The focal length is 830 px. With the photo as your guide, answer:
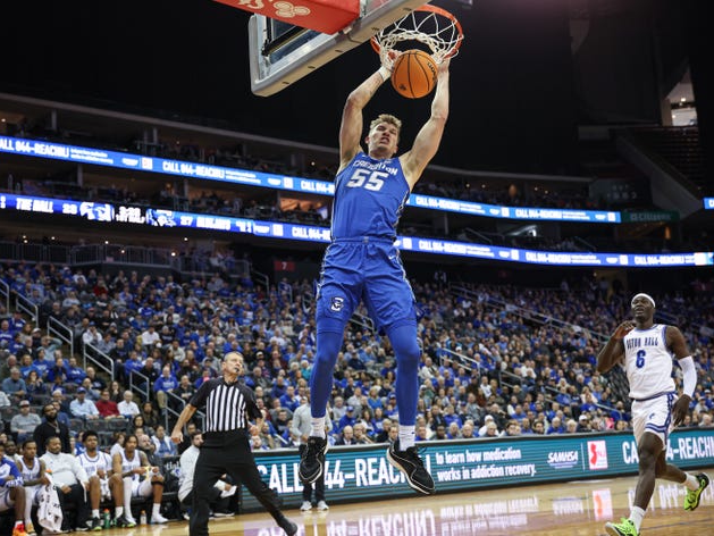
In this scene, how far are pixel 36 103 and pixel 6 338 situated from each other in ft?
46.5

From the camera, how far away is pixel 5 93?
93.8 ft

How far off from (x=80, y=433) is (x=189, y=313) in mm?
7622

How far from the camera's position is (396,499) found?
16.2m

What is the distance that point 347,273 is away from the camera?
5.34 meters

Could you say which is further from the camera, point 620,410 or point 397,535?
point 620,410

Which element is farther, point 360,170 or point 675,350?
point 675,350

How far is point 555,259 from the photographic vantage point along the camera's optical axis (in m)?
39.4

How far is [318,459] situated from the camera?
5.48 metres

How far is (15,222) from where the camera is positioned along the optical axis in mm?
27290

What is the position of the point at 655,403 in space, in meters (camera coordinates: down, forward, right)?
(1.37, 8.36, 3.01)

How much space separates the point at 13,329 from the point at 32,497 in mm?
7528

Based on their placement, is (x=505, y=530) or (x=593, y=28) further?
(x=593, y=28)

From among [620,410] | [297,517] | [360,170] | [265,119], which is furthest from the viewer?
[265,119]

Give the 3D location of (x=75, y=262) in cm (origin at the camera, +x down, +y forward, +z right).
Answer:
(-17, 2757, -938)

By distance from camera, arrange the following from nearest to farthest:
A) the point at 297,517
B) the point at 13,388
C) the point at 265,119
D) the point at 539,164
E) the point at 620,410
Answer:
the point at 297,517
the point at 13,388
the point at 620,410
the point at 265,119
the point at 539,164

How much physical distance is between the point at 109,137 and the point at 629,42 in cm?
3188

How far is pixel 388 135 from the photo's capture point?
572cm

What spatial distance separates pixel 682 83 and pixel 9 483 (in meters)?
46.4

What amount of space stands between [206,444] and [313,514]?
4.89 meters

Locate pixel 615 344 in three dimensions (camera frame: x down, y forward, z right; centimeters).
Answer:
(81, 880, 275)

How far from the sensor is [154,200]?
29626 mm

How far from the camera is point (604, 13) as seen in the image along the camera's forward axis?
162 ft
